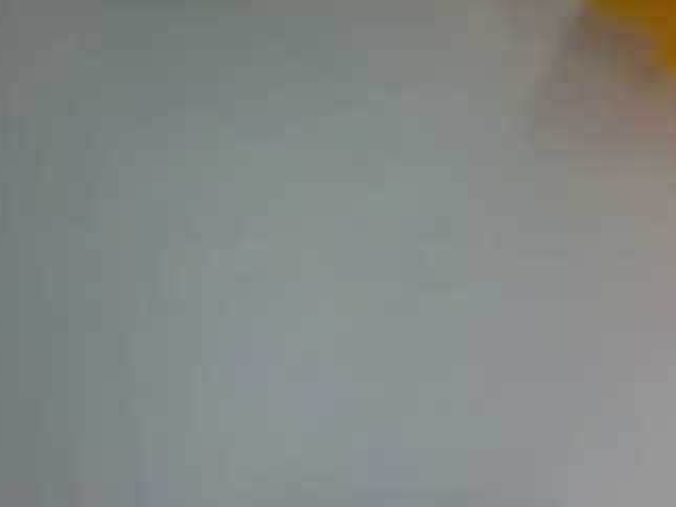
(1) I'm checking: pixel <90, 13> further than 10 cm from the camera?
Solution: Yes.
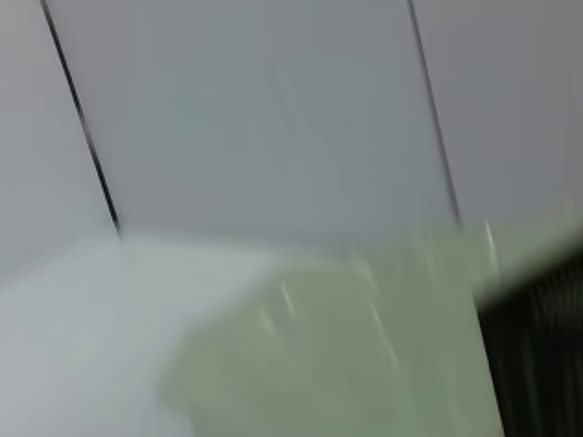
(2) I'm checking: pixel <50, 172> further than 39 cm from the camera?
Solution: Yes.
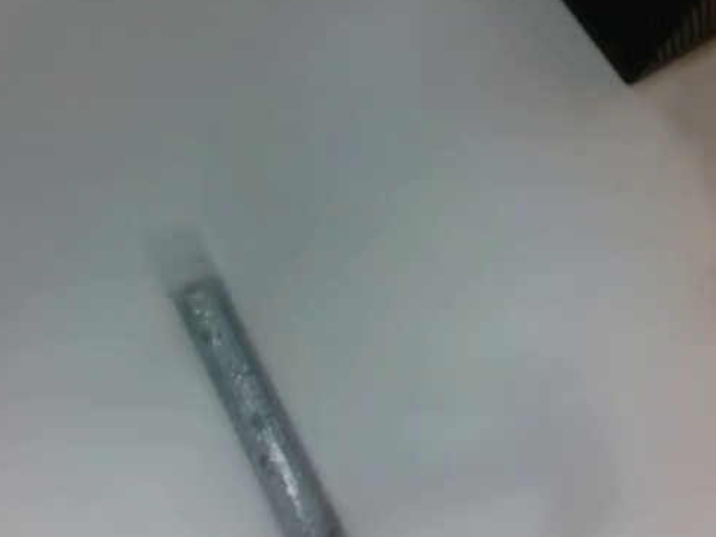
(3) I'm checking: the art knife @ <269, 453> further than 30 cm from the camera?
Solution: No.
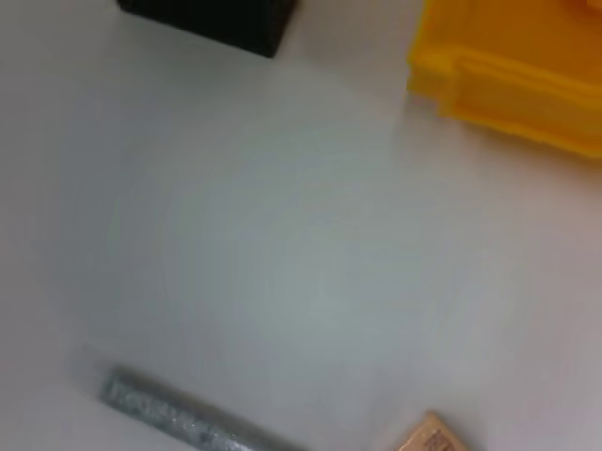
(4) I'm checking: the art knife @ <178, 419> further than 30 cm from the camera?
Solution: No.
